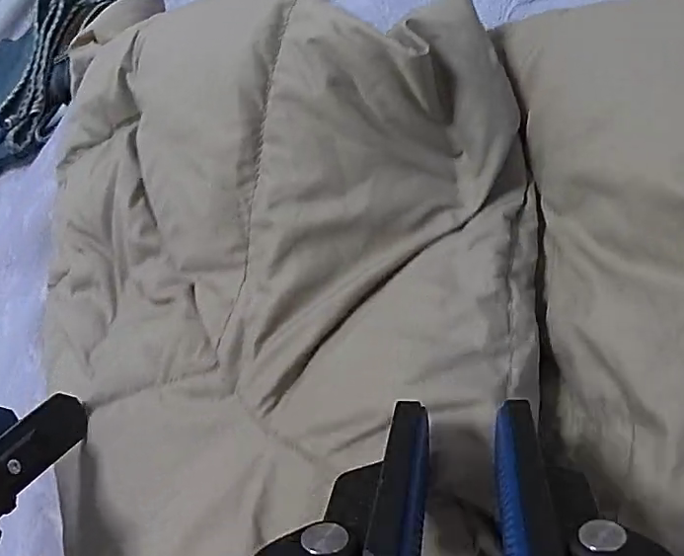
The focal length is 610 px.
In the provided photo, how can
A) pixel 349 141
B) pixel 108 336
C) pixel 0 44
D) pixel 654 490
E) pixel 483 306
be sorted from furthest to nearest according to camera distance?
pixel 0 44
pixel 108 336
pixel 349 141
pixel 483 306
pixel 654 490

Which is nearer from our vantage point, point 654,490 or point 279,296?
point 654,490

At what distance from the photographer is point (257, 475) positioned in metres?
0.148

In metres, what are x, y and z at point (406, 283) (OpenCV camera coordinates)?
(0.016, 0.001, 0.152)

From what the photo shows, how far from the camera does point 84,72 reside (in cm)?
30.2

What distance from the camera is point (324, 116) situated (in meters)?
0.165

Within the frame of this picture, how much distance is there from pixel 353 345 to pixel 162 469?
7.5 cm

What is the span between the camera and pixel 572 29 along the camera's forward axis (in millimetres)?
156

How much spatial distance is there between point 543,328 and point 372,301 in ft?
0.142

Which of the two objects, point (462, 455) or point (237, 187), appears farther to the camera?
point (237, 187)

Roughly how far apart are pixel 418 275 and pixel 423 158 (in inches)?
1.34

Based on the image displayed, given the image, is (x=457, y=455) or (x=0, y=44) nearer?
(x=457, y=455)

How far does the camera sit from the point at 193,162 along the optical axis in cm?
18.6

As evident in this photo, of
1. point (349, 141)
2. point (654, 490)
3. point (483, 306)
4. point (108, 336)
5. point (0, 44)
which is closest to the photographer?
point (654, 490)

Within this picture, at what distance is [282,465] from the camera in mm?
145

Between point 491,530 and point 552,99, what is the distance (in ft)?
0.373

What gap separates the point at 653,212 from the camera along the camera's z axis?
0.416ft

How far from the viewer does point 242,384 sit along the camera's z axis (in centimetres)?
16.3

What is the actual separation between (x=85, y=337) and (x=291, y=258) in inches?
4.57

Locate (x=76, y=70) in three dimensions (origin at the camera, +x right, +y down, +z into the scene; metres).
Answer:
(-0.154, -0.113, 0.305)

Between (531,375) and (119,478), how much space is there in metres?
0.139

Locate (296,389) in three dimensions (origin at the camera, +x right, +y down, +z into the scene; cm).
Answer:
(-1.2, 2.8, 15.3)

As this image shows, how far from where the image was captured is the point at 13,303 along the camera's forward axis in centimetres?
49.6
